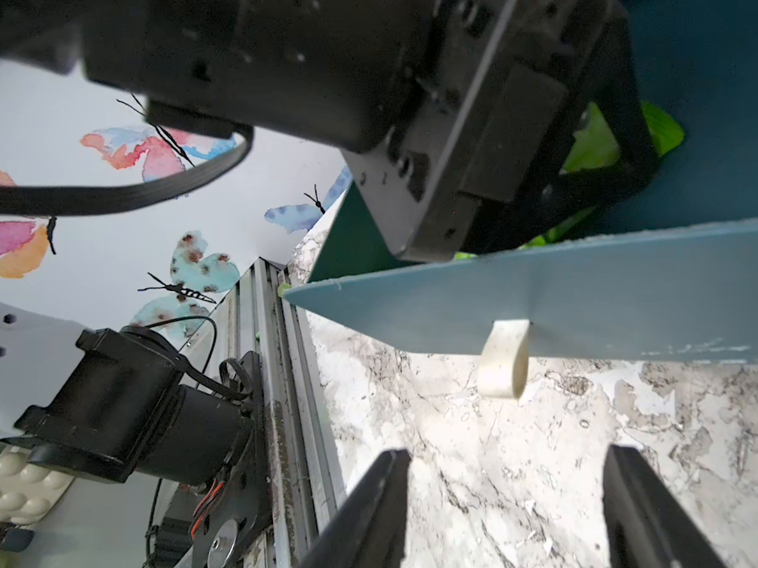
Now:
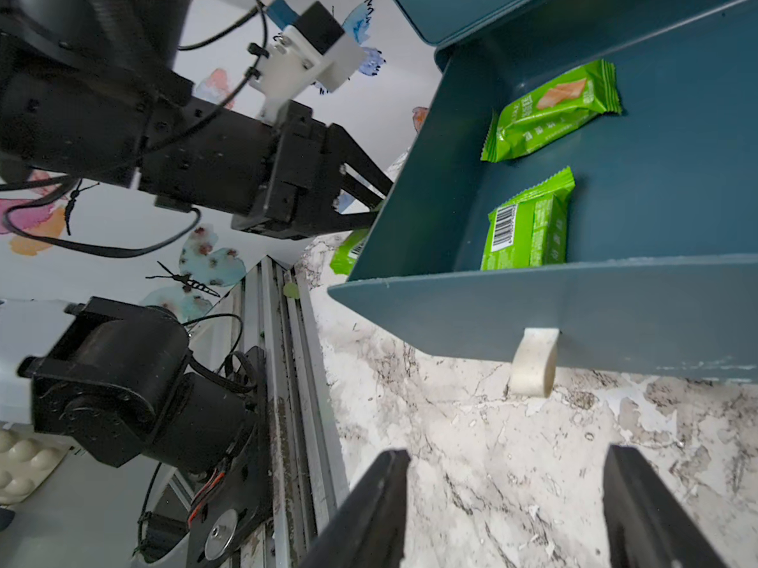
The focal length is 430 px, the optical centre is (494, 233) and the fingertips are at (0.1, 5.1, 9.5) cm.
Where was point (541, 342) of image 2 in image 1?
[509, 336]
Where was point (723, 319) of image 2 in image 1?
[706, 298]
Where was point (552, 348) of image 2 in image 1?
[522, 342]
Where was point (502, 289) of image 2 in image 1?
[464, 280]
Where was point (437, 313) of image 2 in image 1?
[400, 311]
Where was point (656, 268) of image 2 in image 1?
[623, 247]
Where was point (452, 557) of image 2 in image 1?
[449, 558]
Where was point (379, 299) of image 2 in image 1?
[335, 301]
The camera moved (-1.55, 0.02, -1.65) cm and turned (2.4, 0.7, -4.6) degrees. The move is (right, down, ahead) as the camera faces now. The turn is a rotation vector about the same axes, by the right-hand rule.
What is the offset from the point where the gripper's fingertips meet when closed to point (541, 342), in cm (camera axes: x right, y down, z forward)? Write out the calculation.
Same point in image 1: (509, 336)
Lens distortion: small
Without the rotation = (509, 336) rotated by (-2.4, -0.7, 4.6) degrees = (495, 356)
Disparity in x = 495 - 541 = -46 px
Pixels from centre = 495 - 494 = 1 px
Depth = (focal length * move right - pixels from centre * move ahead) / disparity = (430 * (-1.55) - 1 * (-1.65)) / (-46) = (-666.5 - (-1.65)) / (-46) = -664.85 / (-46) = 14.5 cm
Right of the camera: about 1.6 cm
Down from the camera: about 3.4 cm
Offset = (right, down, depth) - fingertips = (1.6, 3.4, 14.5) - (0.1, 5.1, 9.5) = (1.5, -1.7, 5.0) cm
Between the fingers? no
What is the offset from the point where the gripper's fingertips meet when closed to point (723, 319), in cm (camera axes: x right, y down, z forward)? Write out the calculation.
Same point in image 1: (706, 298)
Lens distortion: small
Without the rotation = (706, 298) rotated by (-2.4, -0.7, 4.6) degrees = (695, 333)
Disparity in x = 695 - 723 = -28 px
Pixels from centre = 695 - 494 = 201 px
Depth = (focal length * move right - pixels from centre * move ahead) / disparity = (430 * (-1.55) - 201 * (-1.65)) / (-28) = (-666.5 - (-331.65)) / (-28) = -334.85 / (-28) = 12.0 cm
Right of the camera: about 6.5 cm
Down from the camera: about 2.2 cm
Offset = (right, down, depth) - fingertips = (6.5, 2.2, 12.0) - (0.1, 5.1, 9.5) = (6.4, -2.9, 2.5) cm
Between the fingers? no
